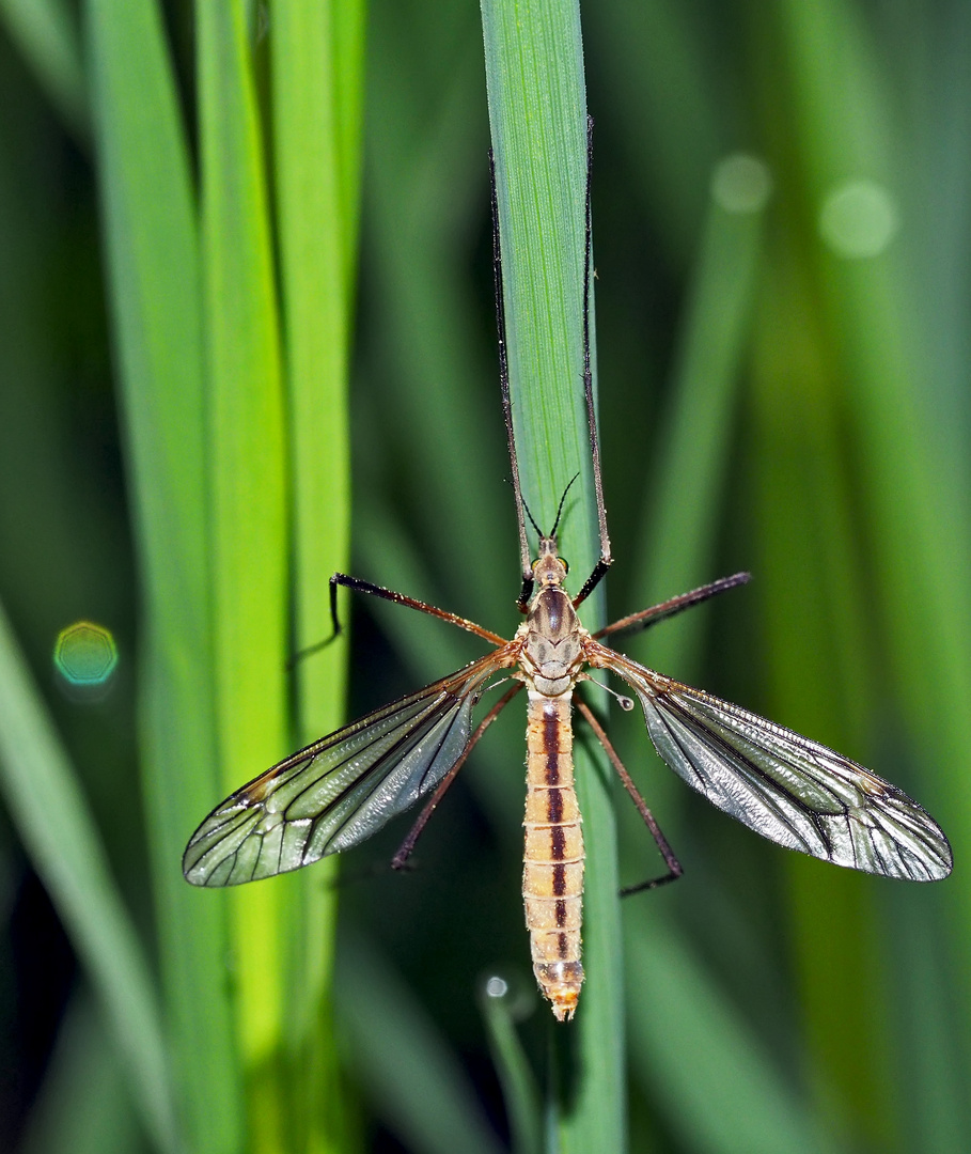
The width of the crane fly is 3 cm.
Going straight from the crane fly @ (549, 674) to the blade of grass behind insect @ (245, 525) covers 2 cm.
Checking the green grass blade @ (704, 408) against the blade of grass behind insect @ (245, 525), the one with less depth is the blade of grass behind insect.
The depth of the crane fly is 8 cm.
